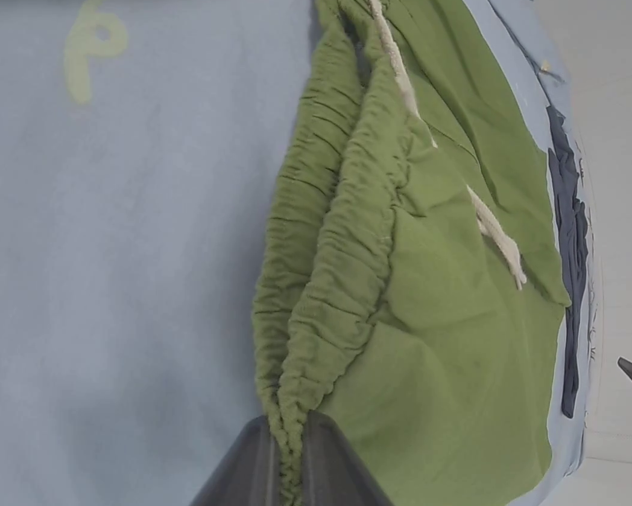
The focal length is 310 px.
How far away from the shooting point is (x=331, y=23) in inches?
5.39

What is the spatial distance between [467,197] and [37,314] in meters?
0.17

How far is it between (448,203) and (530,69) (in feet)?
2.60

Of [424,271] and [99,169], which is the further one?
[424,271]

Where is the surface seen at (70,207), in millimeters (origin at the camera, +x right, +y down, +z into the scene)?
(-71, -14, 74)

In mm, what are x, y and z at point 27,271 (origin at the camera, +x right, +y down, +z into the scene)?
(-79, 5, 65)

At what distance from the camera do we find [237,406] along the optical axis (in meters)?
0.10

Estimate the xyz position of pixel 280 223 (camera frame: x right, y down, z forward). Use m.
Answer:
(-0.012, -0.010, 0.108)

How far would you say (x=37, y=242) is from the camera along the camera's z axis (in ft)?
0.22

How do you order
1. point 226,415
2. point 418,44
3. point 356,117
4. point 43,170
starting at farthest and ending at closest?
point 418,44 → point 356,117 → point 226,415 → point 43,170

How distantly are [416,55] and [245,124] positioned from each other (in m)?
0.11

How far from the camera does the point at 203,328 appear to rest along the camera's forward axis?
96mm

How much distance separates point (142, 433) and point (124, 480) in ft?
0.06

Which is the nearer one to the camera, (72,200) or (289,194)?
(72,200)

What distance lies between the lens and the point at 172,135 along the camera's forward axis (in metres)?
0.10

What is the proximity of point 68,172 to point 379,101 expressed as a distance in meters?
0.12

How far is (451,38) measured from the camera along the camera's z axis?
17.9 centimetres

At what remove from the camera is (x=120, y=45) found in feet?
0.28

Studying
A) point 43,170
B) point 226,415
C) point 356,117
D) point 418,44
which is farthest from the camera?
point 418,44

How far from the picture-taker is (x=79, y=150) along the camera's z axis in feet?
0.25

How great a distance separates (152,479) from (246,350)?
0.05 m

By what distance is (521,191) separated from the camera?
200mm

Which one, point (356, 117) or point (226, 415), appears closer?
point (226, 415)
